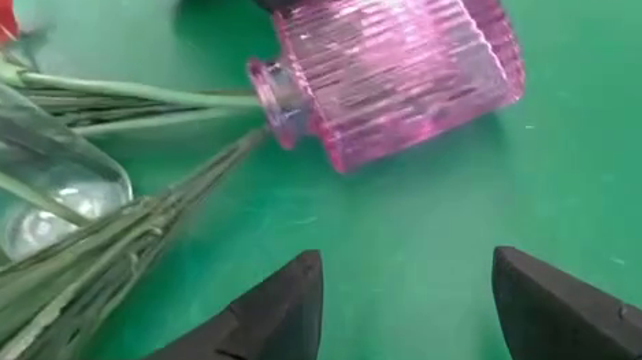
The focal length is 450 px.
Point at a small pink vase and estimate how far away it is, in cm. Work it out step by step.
Location: (399, 63)
Endpoints: (265, 111), (504, 14)
Size in the image = sqrt((504 - 265)^2 + (111 - 14)^2) = 258 px
Actual size: about 8.3 cm
Distance from the camera = focal length * actual size / size in the image = 450 * 8.3 / 258 = 14.5 cm
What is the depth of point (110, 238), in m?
0.152
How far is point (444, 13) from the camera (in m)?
0.143
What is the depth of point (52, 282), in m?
0.142
